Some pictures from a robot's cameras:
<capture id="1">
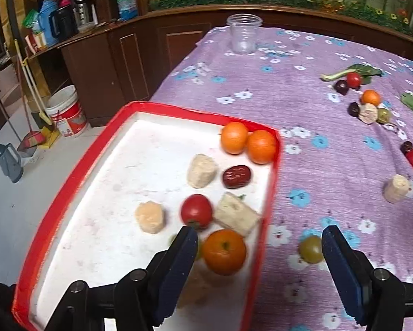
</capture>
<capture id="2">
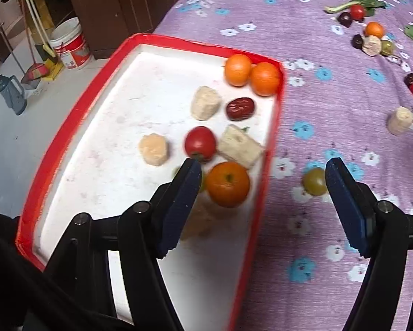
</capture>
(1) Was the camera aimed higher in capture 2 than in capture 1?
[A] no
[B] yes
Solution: A
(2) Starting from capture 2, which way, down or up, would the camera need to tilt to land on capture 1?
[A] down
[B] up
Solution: B
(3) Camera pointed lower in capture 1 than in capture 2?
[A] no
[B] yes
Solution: A
